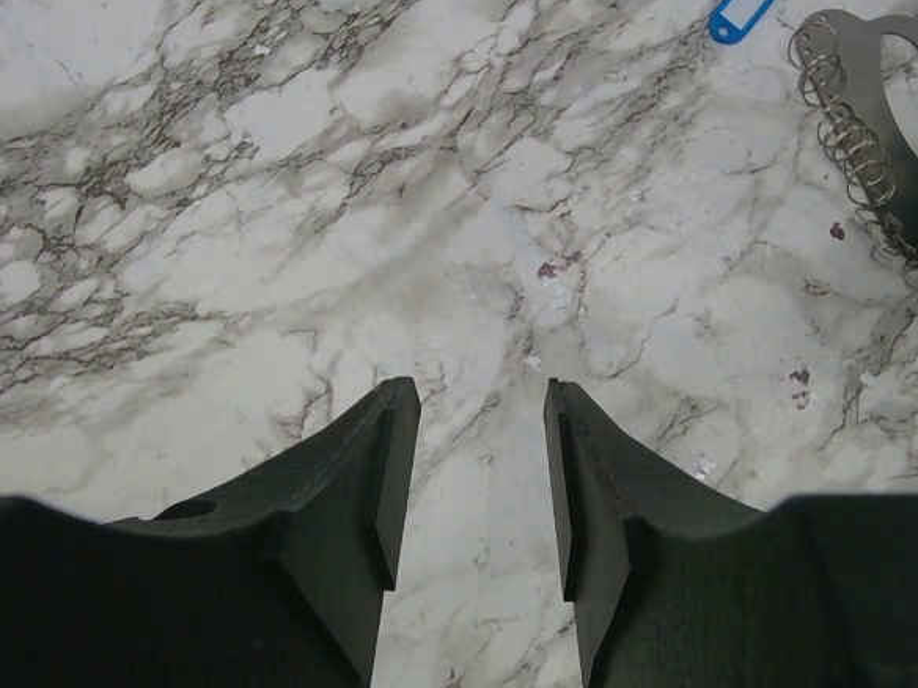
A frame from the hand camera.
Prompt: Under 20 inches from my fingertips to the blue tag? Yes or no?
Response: yes

